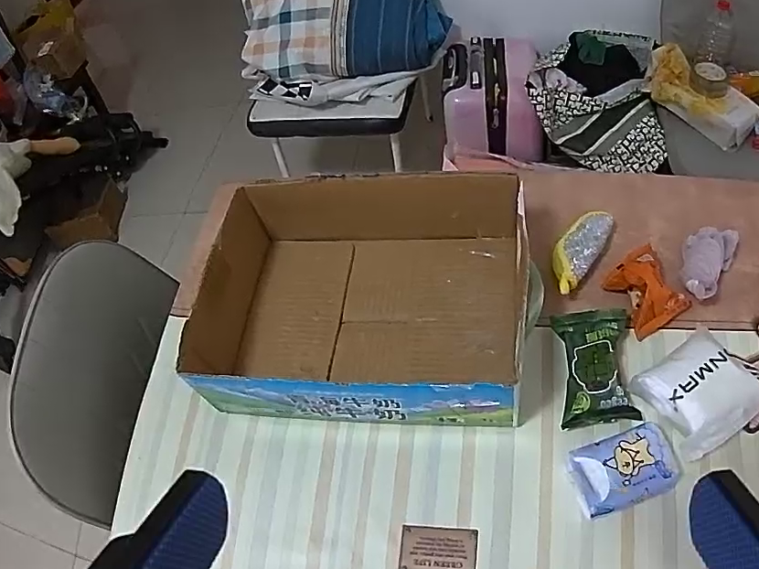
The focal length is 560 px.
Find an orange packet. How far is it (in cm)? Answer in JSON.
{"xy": [645, 289], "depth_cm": 58.6}
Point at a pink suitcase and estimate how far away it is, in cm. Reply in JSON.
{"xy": [493, 100], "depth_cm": 117.9}
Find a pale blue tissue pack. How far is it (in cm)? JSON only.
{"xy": [624, 467], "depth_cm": 49.7}
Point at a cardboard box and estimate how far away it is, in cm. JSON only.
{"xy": [362, 311], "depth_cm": 63.6}
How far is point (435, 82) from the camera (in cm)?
139.8
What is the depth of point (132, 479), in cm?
55.7
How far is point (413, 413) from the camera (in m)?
0.53
